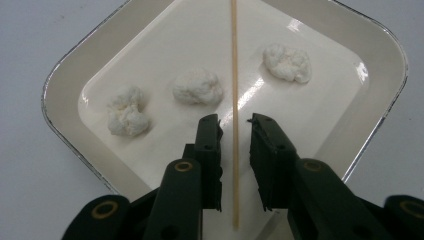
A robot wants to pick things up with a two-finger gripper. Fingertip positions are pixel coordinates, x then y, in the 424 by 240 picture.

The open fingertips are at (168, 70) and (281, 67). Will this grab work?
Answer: No

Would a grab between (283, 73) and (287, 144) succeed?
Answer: No

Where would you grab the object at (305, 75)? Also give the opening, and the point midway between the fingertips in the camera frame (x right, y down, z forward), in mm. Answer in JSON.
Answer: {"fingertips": [[281, 37], [290, 99]], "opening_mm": 41, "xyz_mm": [42, -31, 125]}

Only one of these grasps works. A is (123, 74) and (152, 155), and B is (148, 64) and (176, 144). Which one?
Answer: A

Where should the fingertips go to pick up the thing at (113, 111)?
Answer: [[103, 124], [159, 109]]

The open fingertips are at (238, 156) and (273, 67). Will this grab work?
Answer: No

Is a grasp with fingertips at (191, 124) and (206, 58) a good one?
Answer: Yes

